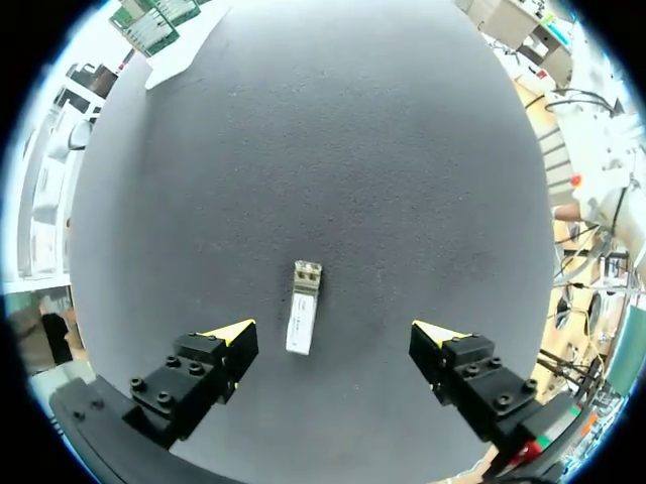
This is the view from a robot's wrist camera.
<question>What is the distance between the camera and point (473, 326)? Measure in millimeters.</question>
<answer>119mm</answer>
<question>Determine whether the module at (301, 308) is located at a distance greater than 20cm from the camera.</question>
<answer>no</answer>
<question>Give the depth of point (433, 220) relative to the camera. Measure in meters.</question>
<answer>0.123m</answer>
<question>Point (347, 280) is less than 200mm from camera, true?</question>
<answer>yes</answer>
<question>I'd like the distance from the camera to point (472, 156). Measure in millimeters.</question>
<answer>123mm</answer>
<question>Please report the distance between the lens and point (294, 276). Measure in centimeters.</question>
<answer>12.4cm</answer>
